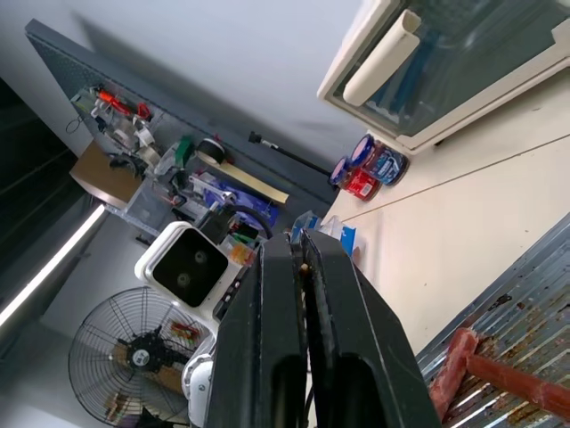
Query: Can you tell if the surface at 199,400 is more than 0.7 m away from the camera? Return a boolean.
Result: false
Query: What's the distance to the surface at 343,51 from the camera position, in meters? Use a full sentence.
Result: The surface at 343,51 sits 0.454 m from the camera.
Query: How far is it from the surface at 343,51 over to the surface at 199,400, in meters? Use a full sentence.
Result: The surface at 199,400 lies at a distance from the surface at 343,51 of about 0.426 m.
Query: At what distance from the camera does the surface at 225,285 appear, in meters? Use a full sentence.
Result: The range from the camera to the surface at 225,285 is 0.241 m.
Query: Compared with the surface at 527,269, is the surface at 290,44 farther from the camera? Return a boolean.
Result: true
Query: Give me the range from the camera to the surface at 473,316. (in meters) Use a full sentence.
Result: The estimated depth of the surface at 473,316 from the camera is 0.284 m.
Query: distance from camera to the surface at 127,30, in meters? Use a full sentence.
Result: Measured from the camera, the surface at 127,30 is 1.199 m away.
